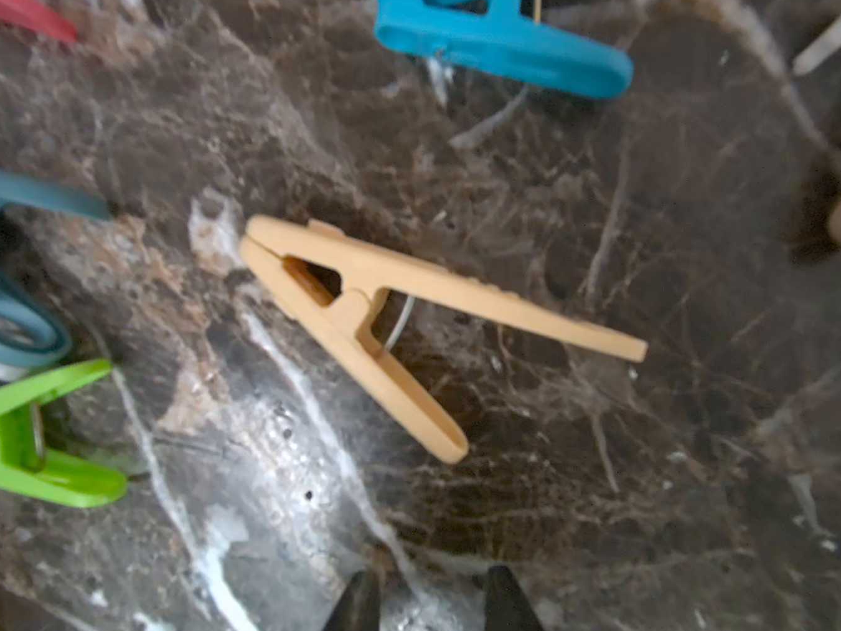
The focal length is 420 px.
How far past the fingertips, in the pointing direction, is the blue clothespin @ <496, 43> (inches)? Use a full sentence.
The along-axis distance from the fingertips to the blue clothespin @ <496, 43> works out to 1.1 inches.

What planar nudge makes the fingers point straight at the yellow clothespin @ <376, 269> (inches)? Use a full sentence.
You point straight at the yellow clothespin @ <376, 269> after moving 0.4 inches left and 2.6 inches up.

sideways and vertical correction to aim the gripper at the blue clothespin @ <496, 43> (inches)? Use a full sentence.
Relative to where the gripper currently aims, the blue clothespin @ <496, 43> lies 0.4 inches right and 4.0 inches up.

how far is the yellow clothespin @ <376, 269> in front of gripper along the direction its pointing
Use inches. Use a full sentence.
The approach-axis offset between the TCP and the yellow clothespin @ <376, 269> is 0.6 inches.

